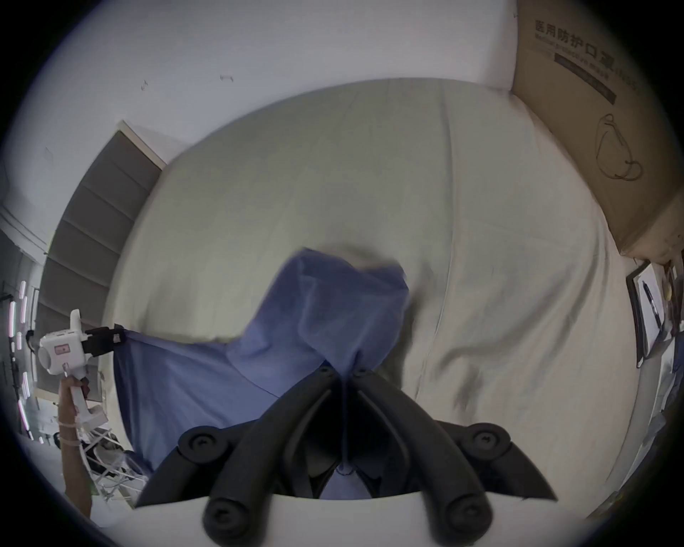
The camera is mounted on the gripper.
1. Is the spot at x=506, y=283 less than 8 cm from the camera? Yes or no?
no
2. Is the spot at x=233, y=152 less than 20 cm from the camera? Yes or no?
no
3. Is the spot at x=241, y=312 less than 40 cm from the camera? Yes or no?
yes
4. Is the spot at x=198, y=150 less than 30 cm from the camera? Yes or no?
no
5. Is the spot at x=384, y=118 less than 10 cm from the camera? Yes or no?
no
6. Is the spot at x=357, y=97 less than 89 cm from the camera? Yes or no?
yes
